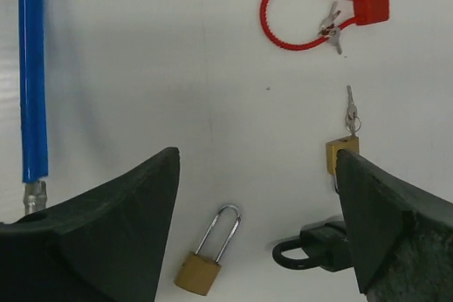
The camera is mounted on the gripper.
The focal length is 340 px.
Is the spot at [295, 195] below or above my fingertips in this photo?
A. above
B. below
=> B.
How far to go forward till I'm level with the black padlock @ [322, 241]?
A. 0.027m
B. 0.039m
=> A.
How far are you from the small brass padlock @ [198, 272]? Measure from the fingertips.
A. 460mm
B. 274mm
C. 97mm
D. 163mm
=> D.
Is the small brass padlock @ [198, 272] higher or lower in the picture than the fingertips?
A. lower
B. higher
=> A.
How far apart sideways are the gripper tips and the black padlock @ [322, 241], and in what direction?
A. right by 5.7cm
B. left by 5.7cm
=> A.
